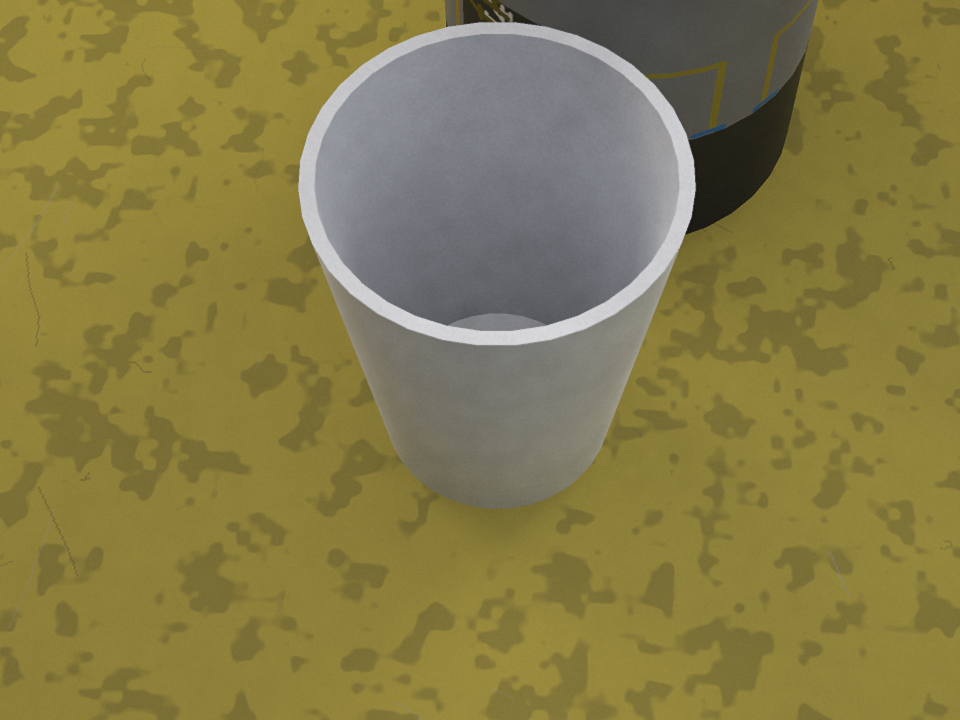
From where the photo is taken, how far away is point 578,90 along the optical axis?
35.7 centimetres

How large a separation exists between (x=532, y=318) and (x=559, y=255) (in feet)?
0.087

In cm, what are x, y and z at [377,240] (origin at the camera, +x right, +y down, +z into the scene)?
(-2.2, -2.6, 37.7)

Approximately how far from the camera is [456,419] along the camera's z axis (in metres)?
0.351

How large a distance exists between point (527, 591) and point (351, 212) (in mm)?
94

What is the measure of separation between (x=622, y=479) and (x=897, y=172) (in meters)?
0.112

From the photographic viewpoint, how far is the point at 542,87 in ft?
1.182

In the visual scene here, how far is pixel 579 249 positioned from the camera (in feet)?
1.285

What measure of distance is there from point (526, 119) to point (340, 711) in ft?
0.431

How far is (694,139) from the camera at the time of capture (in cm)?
40.2

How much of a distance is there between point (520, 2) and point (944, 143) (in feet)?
0.446

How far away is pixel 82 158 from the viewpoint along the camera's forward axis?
0.450 metres

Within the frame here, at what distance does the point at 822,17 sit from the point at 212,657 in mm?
233

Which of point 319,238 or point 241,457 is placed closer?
point 319,238

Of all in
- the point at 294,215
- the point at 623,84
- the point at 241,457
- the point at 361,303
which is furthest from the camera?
the point at 294,215

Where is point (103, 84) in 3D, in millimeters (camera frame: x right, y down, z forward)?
(-99, -72, 462)

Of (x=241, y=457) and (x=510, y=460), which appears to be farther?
(x=241, y=457)

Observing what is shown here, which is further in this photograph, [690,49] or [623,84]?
[690,49]

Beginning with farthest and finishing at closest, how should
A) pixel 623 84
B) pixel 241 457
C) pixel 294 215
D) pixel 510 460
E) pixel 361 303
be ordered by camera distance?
1. pixel 294 215
2. pixel 241 457
3. pixel 510 460
4. pixel 623 84
5. pixel 361 303

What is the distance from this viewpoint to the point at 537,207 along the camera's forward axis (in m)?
0.389

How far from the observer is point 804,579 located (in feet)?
1.281

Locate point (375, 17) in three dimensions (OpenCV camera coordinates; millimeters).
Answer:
(-28, -92, 473)

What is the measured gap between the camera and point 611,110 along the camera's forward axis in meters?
0.354
